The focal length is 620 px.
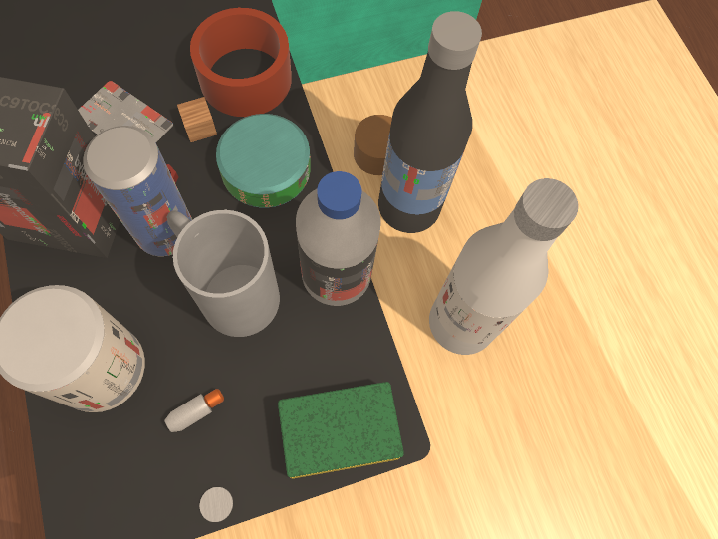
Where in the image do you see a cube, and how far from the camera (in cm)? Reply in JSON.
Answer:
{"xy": [197, 119], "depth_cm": 57.5}

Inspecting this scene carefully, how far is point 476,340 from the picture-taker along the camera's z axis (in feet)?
1.60

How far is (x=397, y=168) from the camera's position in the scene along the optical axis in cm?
48.4

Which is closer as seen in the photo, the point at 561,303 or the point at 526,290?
the point at 526,290

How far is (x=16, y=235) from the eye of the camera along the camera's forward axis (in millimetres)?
536

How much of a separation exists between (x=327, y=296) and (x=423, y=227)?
11.6cm

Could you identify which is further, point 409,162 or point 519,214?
point 409,162

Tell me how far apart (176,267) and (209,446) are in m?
0.16

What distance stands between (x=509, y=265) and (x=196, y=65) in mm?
363

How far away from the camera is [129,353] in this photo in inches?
18.69

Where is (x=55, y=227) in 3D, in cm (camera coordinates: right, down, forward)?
(-24.7, -3.4, 49.8)

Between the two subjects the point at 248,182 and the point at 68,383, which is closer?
the point at 68,383

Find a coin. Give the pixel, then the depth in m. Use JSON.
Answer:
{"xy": [216, 504], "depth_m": 0.480}

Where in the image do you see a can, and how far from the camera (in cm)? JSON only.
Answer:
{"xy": [264, 159], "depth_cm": 55.3}

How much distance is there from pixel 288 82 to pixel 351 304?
23.6cm

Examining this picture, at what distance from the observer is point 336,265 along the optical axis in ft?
1.48

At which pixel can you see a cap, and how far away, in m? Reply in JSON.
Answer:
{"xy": [371, 143], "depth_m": 0.571}

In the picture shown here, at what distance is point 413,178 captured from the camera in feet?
1.58

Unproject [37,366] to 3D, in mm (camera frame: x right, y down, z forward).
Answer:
(-213, 64, 405)

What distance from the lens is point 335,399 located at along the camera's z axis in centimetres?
48.4

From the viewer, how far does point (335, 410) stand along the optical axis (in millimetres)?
481
